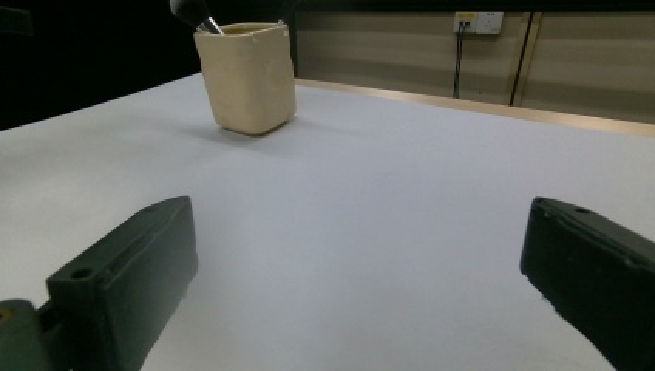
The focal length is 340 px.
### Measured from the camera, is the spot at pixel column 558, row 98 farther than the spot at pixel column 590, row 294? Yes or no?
Yes

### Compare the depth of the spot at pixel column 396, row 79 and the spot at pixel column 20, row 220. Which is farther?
spot at pixel column 396, row 79

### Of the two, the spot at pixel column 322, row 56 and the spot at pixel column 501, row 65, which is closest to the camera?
spot at pixel column 501, row 65

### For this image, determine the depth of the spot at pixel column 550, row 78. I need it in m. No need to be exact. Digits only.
1.3

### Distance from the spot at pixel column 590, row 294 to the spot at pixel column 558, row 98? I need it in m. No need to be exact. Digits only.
1.5

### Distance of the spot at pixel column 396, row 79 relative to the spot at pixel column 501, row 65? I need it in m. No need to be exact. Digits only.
0.4

